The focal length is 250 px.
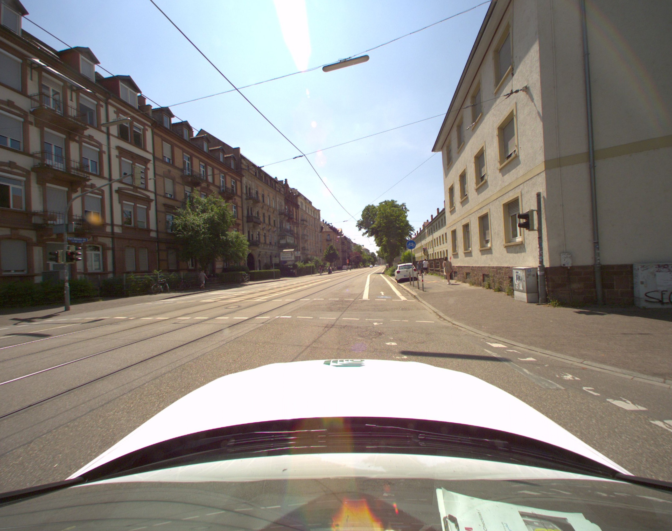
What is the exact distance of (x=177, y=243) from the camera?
1031 inches

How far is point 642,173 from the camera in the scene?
6309 mm

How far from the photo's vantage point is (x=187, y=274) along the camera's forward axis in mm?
23263

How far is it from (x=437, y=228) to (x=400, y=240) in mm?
21244

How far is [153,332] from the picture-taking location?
691 centimetres

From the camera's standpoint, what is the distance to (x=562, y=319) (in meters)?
5.86

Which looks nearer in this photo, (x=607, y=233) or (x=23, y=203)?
(x=607, y=233)

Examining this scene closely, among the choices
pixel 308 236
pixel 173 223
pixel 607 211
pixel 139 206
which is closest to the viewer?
pixel 607 211

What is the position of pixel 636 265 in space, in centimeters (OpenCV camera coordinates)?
(727, 4, 619)

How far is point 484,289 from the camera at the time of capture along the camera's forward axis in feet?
36.9

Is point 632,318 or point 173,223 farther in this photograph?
point 173,223

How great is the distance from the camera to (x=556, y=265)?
7.23 m

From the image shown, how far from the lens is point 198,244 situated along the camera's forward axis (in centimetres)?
2257

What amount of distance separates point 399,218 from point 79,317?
3360 cm

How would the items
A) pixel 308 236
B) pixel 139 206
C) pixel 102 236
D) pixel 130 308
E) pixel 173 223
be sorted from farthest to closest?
pixel 308 236, pixel 173 223, pixel 139 206, pixel 102 236, pixel 130 308

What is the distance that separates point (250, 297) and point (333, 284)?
8039 millimetres

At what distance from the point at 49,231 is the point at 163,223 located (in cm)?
931

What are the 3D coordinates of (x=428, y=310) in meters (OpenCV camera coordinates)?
(2.95, 1.56, 8.46)

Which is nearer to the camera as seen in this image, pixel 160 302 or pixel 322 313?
pixel 322 313

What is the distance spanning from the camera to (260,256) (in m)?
43.3

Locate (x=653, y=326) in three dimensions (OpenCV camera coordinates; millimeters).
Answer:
(6138, 1212, 4941)

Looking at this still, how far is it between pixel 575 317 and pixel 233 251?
2440 cm

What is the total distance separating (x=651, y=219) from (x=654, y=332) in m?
3.45
